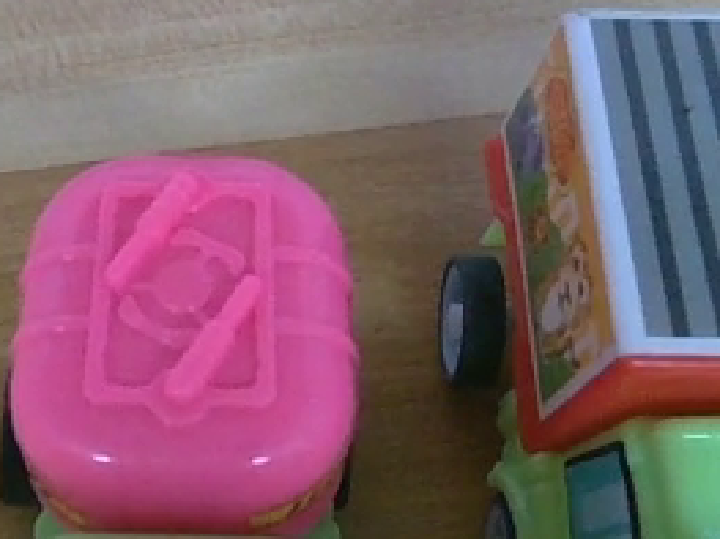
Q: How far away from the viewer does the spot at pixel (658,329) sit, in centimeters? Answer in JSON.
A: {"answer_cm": 7.7}
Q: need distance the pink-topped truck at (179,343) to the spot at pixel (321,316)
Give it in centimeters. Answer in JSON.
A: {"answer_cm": 1.0}
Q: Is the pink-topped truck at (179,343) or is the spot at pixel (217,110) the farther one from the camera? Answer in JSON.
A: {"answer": "spot at pixel (217,110)"}
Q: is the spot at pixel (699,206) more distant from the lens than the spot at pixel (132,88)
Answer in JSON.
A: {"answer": false}
